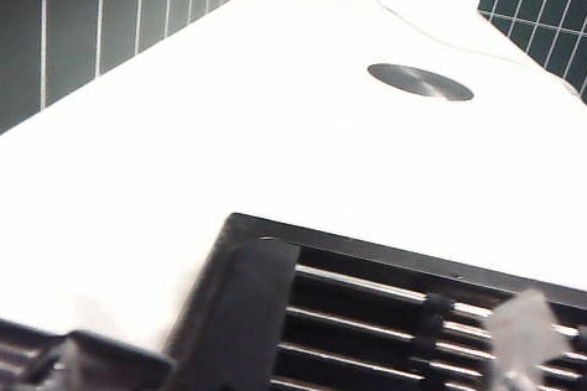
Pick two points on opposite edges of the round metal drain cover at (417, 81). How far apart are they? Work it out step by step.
Actual size ~ 16.3 cm
Edges: (367, 70), (472, 94)
Size in the image = sqrt((472 - 367)**2 + (94 - 70)**2) = 108 px
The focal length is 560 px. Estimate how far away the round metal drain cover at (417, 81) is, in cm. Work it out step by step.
Depth = focal length * actual size / size in the image = 560 * 16.3 / 108 = 84.5 cm
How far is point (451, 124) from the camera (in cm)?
69.7
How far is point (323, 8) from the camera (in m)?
1.265
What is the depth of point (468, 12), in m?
1.721
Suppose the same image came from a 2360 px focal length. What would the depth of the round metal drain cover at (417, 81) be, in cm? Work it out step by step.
Depth = focal length * actual size / size in the image = 2360 * 16.3 / 108 = 356.2 cm
